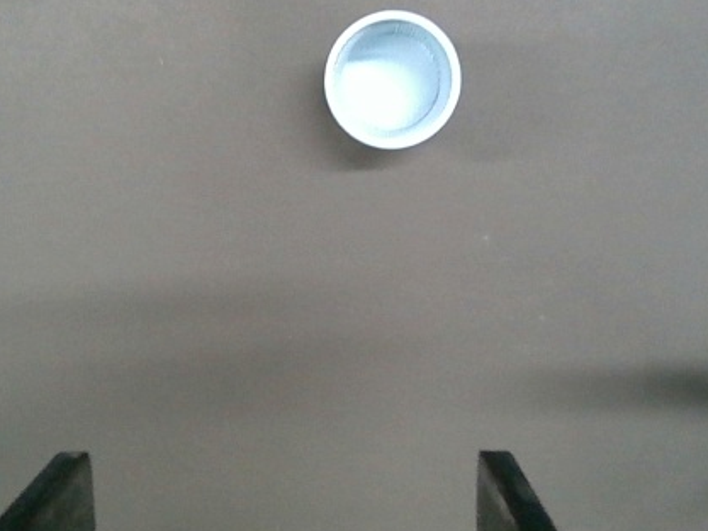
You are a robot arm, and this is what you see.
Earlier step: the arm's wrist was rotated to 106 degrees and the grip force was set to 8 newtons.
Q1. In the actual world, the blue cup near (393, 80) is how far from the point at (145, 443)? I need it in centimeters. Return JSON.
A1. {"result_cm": 41.4}

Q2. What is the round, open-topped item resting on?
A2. A plain grey-brown surface.

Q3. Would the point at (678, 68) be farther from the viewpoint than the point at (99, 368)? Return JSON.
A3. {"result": false}

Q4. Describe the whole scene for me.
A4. A small, round, pale container with a white rim sits on a plain grey-brown surface. The tips of two dark gripper fingers show at the bottom edge, and soft shadows fall across the surface.

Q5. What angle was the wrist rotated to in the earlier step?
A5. 106 degrees

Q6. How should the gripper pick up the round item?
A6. Grip it gently by its sides.

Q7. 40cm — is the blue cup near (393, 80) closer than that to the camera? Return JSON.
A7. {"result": false}

